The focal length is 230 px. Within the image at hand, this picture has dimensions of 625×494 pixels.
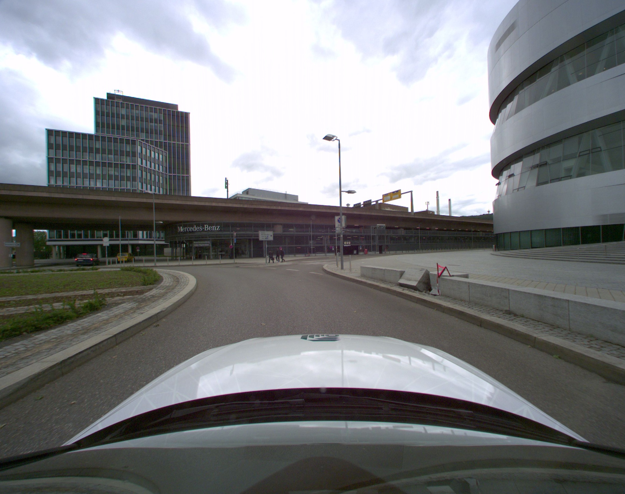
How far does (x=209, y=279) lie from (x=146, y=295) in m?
5.10

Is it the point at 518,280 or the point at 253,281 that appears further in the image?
the point at 253,281

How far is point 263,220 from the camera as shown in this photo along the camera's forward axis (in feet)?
173

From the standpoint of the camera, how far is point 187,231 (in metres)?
45.2

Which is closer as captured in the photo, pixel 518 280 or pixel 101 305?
pixel 101 305

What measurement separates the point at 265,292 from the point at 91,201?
46751 millimetres

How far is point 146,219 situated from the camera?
1706 inches

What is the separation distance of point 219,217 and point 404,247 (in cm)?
4857

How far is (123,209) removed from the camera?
4192 centimetres

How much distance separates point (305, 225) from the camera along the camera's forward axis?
59641 millimetres

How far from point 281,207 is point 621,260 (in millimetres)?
45766

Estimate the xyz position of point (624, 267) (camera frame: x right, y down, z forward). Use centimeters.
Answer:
(1694, 119, 1286)

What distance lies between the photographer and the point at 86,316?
4907mm

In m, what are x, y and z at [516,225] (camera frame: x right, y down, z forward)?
(39.46, -3.91, 46.34)

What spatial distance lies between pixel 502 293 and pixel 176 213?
169ft

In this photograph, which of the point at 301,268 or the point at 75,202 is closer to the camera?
the point at 301,268

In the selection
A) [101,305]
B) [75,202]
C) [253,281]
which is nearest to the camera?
[101,305]

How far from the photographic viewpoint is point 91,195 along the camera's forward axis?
3702 cm

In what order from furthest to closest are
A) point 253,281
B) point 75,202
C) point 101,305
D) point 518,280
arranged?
1. point 75,202
2. point 253,281
3. point 518,280
4. point 101,305

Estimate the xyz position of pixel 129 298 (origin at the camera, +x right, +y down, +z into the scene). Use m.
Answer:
(-5.24, 1.45, 6.54)

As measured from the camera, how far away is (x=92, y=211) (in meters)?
40.2

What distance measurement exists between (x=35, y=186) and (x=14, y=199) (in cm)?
432

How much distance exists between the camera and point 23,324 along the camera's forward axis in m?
3.90
